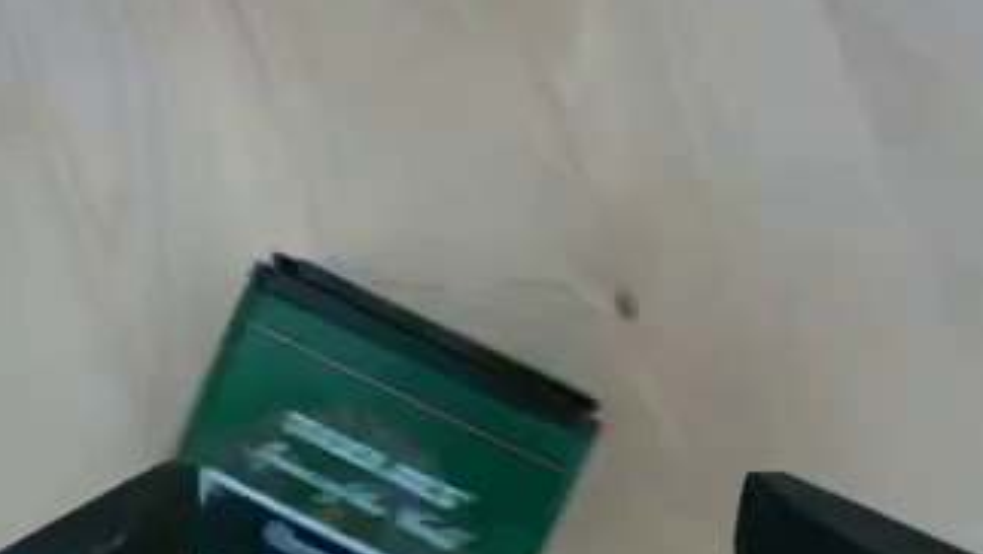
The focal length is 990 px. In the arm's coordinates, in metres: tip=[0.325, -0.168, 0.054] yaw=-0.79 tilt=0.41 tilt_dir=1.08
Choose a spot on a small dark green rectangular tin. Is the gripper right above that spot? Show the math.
Small dark green rectangular tin: at (388, 448)
Going straight down, the gripper lands at: (480, 491)
Offset right in the image ≈ -0.013 m
Offset up in the image ≈ 0.006 m
Image right, in the arm's axes = (cos(yaw), sin(yaw)) = (cos(-0.79), sin(-0.79)) = (0.704, -0.710)
Image up, in the arm's axes = (-sin(yaw), cos(yaw)) = (0.710, 0.704)
Move = offset right · image right + offset up · image up = -0.013 · (0.704, -0.710) + 0.006 · (0.710, 0.704) = (-0.005, 0.013) m
Goal = tip + move = (0.325, -0.168) + (-0.005, 0.013) = (0.320, -0.155) m
Length of the move = √((-0.005)² + 0.013²) = 0.014 m
Lined up (within 0.02 m)? 0.014 < 0.02, so yes
